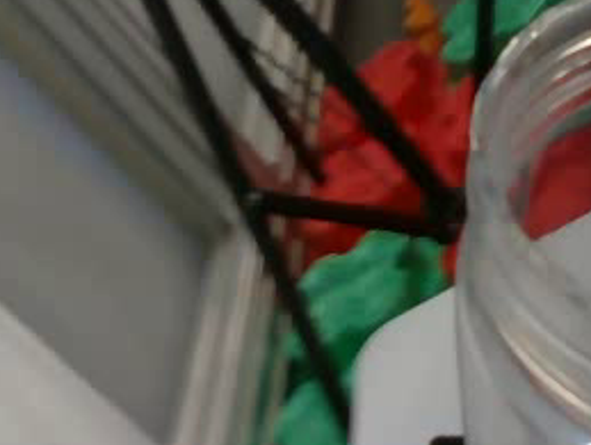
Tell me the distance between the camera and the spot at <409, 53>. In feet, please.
4.4
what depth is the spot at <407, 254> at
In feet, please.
3.6
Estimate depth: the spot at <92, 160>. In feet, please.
3.8
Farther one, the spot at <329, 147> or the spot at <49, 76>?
spot at <329, 147>
